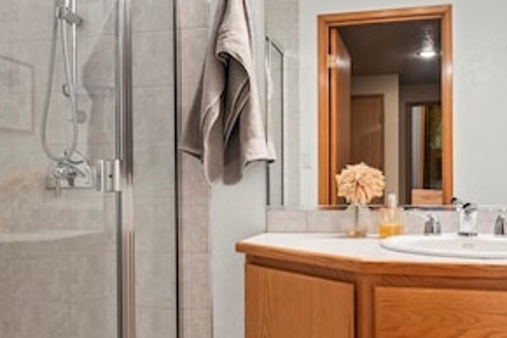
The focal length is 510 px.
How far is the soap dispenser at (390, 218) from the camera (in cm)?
161.0
